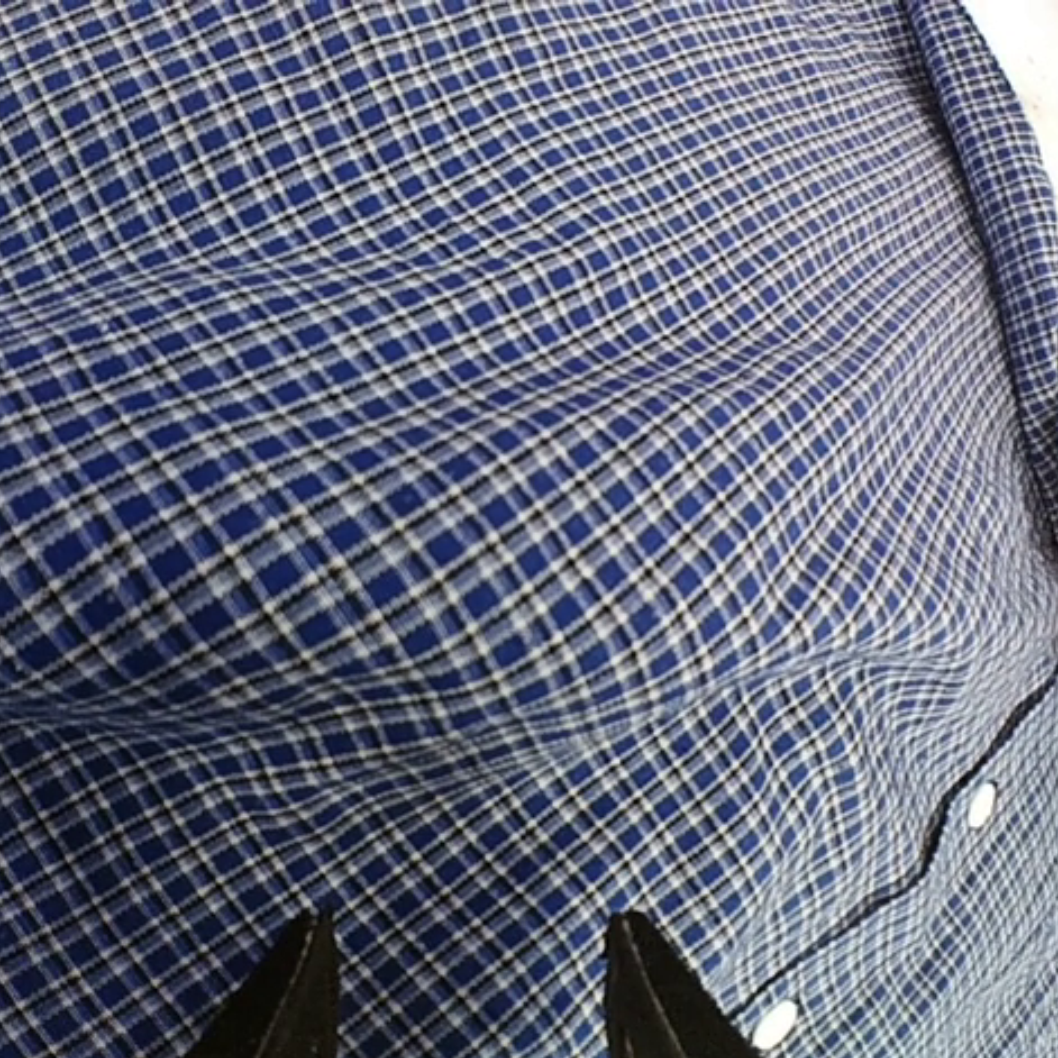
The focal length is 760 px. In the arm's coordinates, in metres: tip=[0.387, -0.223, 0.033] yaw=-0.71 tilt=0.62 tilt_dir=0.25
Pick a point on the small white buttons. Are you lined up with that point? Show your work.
Small white buttons: at (982, 803)
Spot straight below the gripper: (447, 923)
Error right in the picture ≈ 0.152 m
Error up in the picture ≈ -0.011 m, after correcting for the viewing angle (in raw pixels, the point is above the landing spot)
Picture right, in the arm's axes = (cos(yaw), sin(yaw)) = (cos(-0.71), sin(-0.71)) = (0.758, -0.652)
Picture up, in the arm's axes = (-sin(yaw), cos(yaw)) = (0.652, 0.758)
Move = error right × picture right + error up × picture up = 0.152 × (0.758, -0.652) + (-0.011) × (0.652, 0.758) = (0.108, -0.107) m
Goal = tip + move = (0.387, -0.223) + (0.108, -0.107) = (0.495, -0.330) m
Distance to move = √(0.108² + (-0.107)²) = 0.152 m
Lined up (within 0.02 m)? 0.152 ≥ 0.02, so no
